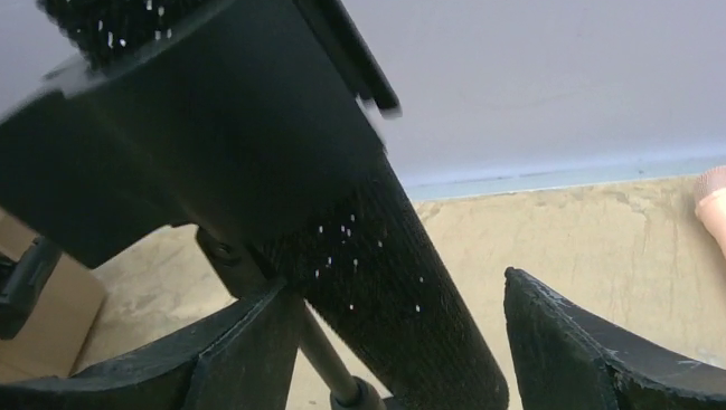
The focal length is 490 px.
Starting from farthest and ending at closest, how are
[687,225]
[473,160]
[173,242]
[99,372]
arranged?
[173,242] > [473,160] > [687,225] > [99,372]

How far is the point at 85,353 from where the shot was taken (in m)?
0.468

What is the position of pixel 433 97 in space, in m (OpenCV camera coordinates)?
(0.063, -0.095, 0.430)

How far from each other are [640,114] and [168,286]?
482 millimetres

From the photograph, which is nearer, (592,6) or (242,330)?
(242,330)

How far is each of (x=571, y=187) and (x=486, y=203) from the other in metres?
0.084

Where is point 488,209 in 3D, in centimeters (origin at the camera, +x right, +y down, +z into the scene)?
(12.2, 0.4, 46.5)

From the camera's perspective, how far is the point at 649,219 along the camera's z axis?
1.357 ft

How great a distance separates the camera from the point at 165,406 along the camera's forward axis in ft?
0.228

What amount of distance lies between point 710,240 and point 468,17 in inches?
10.89

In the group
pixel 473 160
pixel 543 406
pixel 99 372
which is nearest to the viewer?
pixel 99 372

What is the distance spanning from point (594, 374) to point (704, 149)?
491mm

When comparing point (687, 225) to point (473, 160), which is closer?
point (687, 225)

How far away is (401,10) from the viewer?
37.1cm

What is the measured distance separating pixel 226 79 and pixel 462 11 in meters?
0.314

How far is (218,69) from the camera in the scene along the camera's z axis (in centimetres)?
9.5

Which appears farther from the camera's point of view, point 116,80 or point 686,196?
point 686,196

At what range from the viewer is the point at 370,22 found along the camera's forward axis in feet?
1.248

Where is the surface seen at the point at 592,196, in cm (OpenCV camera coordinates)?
(21.8, -0.9, 44.5)

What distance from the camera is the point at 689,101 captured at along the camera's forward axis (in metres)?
0.408

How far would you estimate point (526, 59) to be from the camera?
1.288ft

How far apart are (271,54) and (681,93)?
0.432 meters

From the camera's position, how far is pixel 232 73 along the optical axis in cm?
9.6
